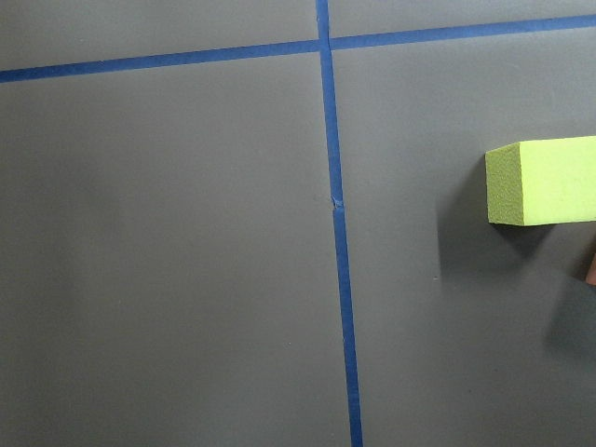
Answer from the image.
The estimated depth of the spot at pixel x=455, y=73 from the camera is 36.1 cm.
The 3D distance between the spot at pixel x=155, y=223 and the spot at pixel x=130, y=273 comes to 4.9 cm.
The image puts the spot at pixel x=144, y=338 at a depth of 37.8 cm.
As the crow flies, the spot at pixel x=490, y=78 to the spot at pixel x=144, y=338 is 36.8 cm.
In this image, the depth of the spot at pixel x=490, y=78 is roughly 36.0 cm.
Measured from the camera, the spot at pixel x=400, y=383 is 37.4 cm away.
